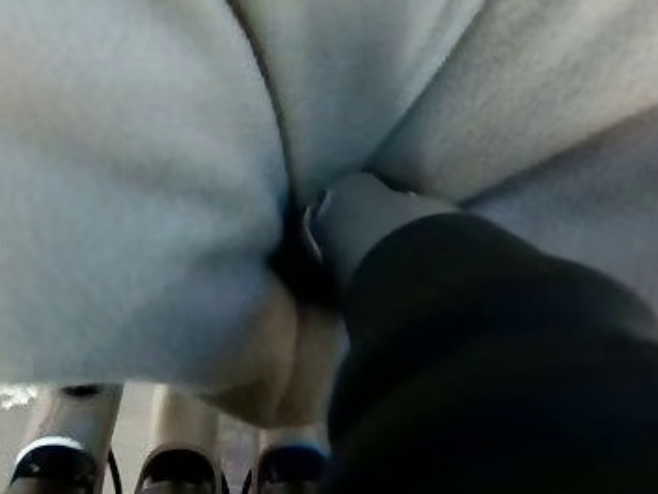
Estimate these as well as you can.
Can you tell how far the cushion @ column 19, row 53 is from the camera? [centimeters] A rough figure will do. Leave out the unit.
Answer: 6
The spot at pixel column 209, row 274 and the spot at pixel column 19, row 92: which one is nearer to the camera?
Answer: spot at pixel column 19, row 92
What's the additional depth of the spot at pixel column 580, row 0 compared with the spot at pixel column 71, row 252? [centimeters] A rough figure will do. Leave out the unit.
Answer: 2
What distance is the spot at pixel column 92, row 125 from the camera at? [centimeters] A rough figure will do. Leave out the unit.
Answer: 6
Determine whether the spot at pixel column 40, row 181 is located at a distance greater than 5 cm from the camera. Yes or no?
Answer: Yes
